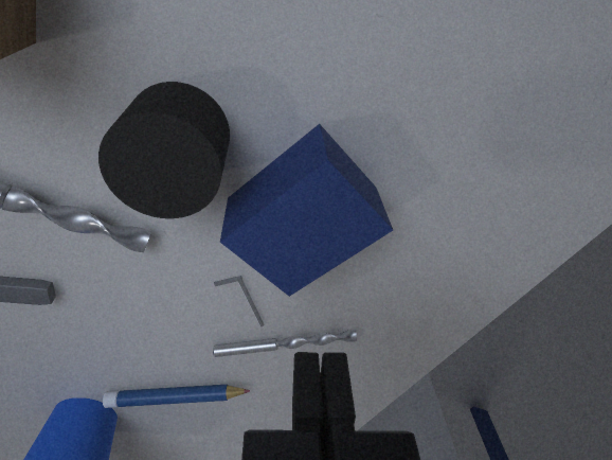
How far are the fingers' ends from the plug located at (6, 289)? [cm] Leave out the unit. 20.6
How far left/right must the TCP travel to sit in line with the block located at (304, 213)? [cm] left by 0.1
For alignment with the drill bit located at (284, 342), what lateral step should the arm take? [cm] left by 1.0
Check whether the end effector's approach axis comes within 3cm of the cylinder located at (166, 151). no
